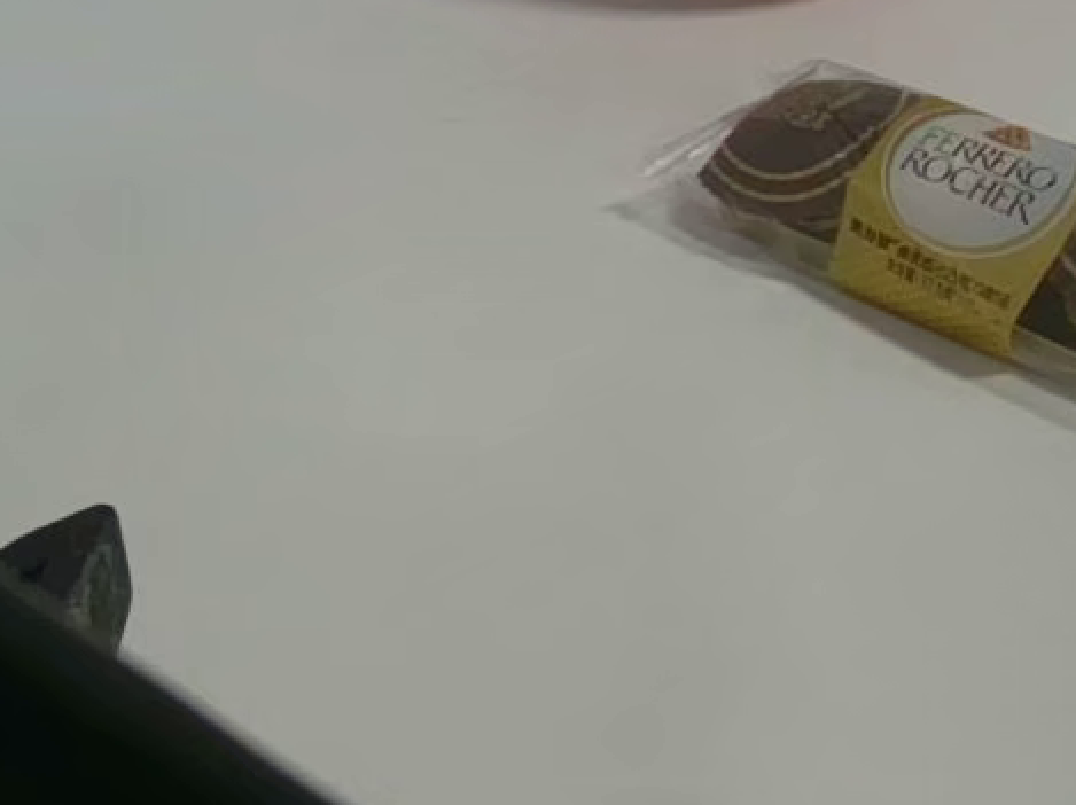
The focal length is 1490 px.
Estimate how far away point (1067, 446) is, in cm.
26.1
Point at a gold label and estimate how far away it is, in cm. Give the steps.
Position in the image: (973, 189)
Opposite edges: (918, 322), (1006, 122)
Apparent span = sqrt((1006 - 918)^2 + (322 - 122)^2) = 219 px
Physical span: about 4.0 cm
Depth = focal length * physical span / apparent span = 1490 * 4.0 / 219 = 27.2 cm
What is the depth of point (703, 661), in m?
0.229
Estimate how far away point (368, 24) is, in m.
0.393
